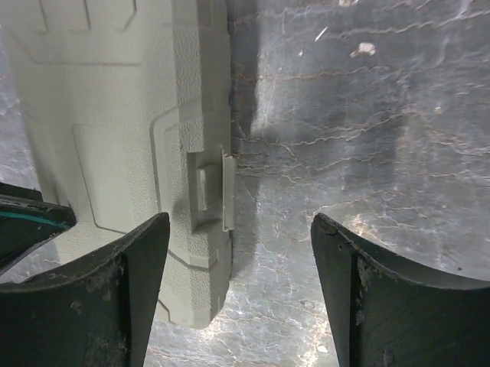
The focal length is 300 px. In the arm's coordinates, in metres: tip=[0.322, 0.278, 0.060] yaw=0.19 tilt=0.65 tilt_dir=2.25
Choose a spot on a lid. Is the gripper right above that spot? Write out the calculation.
Lid: pixel (115, 115)
Going straight down, the gripper lands at: (263, 190)
Gap right in the image ~ -0.065 m
Gap up in the image ~ 0.050 m
Image right, in the arm's axes = (cos(yaw), sin(yaw)) = (cos(0.19), sin(0.19)) = (0.982, 0.189)
Image up, in the arm's axes = (-sin(yaw), cos(yaw)) = (-0.189, 0.982)
Move = gap right * image right + gap up * image up = -0.065 * (0.982, 0.189) + 0.050 * (-0.189, 0.982) = (-0.073, 0.037) m
Target = tip + move = (0.322, 0.278) + (-0.073, 0.037) = (0.249, 0.315) m
Length of the move = sqrt((-0.073)**2 + 0.037**2) = 0.082 m
Lined up (within 0.02 m)? 0.082 >= 0.02, so no
